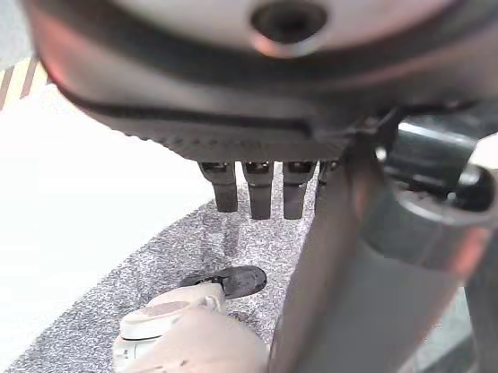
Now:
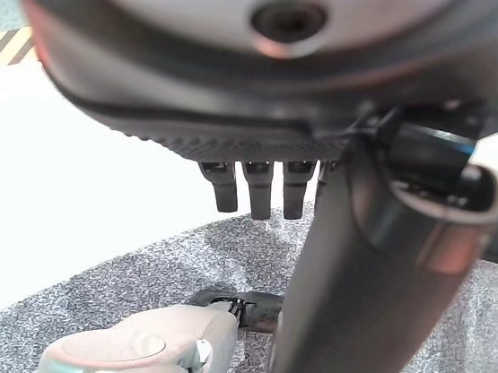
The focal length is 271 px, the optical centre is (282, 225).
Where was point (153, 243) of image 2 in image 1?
[130, 255]
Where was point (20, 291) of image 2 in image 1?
[34, 329]
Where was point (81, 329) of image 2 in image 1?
[97, 340]
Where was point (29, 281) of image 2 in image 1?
[38, 318]
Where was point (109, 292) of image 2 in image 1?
[108, 305]
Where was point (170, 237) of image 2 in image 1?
[142, 245]
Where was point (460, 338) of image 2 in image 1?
hidden
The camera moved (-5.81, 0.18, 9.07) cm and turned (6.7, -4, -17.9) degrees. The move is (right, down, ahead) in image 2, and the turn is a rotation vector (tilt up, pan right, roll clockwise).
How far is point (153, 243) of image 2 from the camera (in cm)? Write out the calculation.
In image 1: (130, 255)
Lens distortion: small
Corrected for the turn = (130, 255) rotated by (-6.7, 4, 17.9) degrees = (146, 241)
Shift in x = 146 − 153 = -7 px, too small to triangulate
Estimated depth ≈ 46.9 cm
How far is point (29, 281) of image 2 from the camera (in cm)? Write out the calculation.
In image 1: (38, 318)
Lens distortion: small
Corrected for the turn = (38, 318) rotated by (-6.7, 4, 17.9) degrees = (43, 272)
Shift in x = 43 − 29 = 14 px
Pixels from centre = 43 − 282 = -239 px
Depth = (focal length × move right − pixels from centre × move ahead) ÷ shift = (271 × (-5.81) − (-239) × 9.07) ÷ 14 = (-1574.51 − (-2167.73)) ÷ 14 = 593.22 ÷ 14 = 42.4 cm
